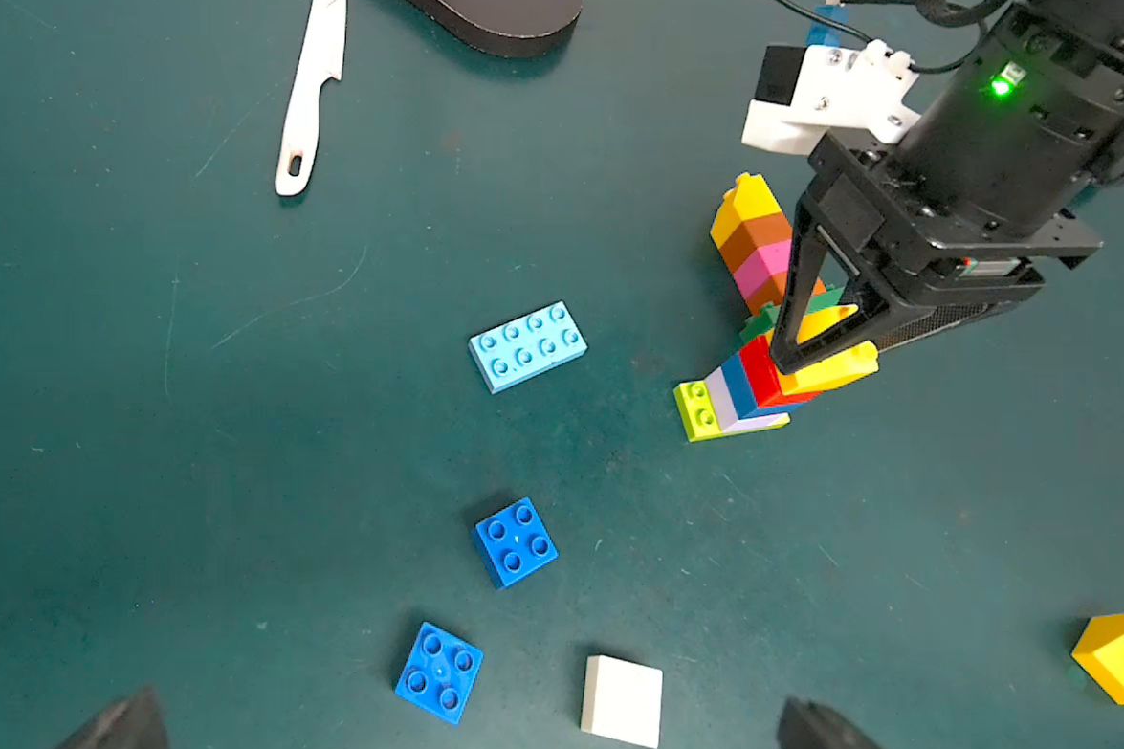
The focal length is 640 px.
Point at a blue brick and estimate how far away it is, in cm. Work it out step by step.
Location: (446, 664)
Edge pixels: (408, 660), (473, 686)
Size in the image = √((473 - 408)² + (686 - 660)²) = 70 px
Physical size ≈ 3.2 cm
Distance from the camera = focal length × physical size / size in the image = 640 × 3.2 / 70 = 29.3 cm
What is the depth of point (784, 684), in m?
0.332
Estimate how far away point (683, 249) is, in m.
0.424
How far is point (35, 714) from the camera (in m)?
0.280
